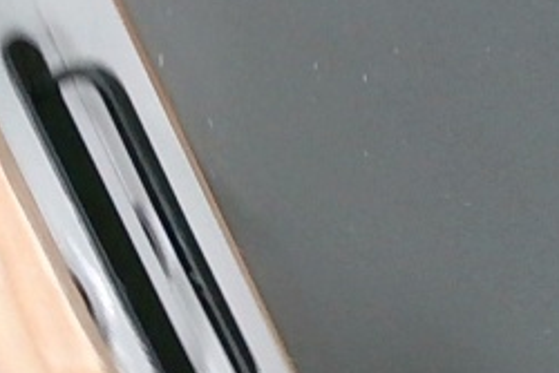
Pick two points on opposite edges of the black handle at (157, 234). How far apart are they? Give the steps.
Physical size ~ 3.9 cm
Edges: (104, 260), (187, 220)
Apparent size = sqrt((187 - 104)**2 + (260 - 220)**2) = 92 px
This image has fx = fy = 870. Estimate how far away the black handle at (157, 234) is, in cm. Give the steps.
Distance = focal length * physical size / apparent size = 870 * 3.9 / 92 = 36.9 cm
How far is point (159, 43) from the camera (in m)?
0.510
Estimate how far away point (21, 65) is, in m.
0.350
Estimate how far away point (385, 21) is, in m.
0.486
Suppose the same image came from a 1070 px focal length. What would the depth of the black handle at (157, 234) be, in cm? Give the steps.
Distance = focal length * physical size / apparent size = 1070 * 3.9 / 92 = 45.4 cm
